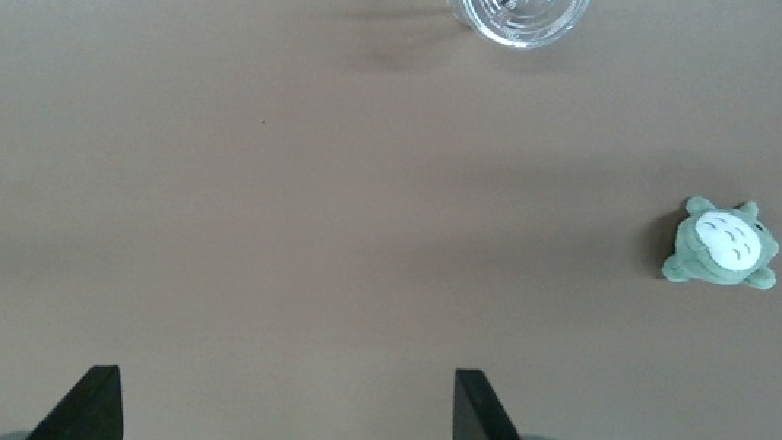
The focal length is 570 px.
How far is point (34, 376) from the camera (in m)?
0.64
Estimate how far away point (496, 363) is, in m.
0.65
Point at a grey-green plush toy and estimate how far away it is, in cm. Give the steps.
Location: (725, 247)
Edges: (718, 282), (725, 210)
Span in the image = √((725 − 718)² + (282 − 210)²) = 72 px
Real span ≈ 7.4 cm
Distance from the camera = focal length × real span ÷ span in the image = 570 × 7.4 ÷ 72 = 58.6 cm
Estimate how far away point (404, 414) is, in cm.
66.5
